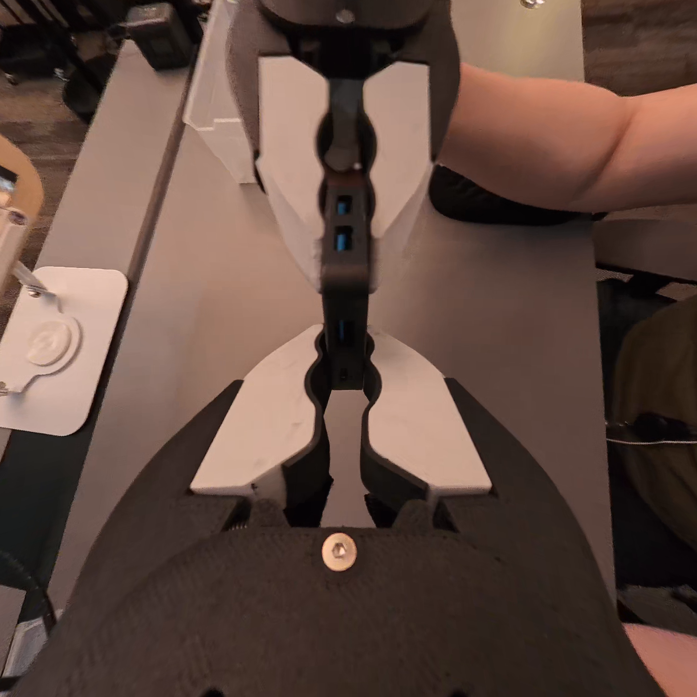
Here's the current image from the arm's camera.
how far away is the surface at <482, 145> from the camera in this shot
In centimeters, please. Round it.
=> 25 cm
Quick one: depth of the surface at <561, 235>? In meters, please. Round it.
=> 0.35 m
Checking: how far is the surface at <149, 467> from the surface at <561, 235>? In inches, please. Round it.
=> 17 in
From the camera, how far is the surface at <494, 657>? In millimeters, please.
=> 39 mm
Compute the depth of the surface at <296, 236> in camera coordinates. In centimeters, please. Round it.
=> 11 cm
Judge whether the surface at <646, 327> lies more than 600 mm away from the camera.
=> no
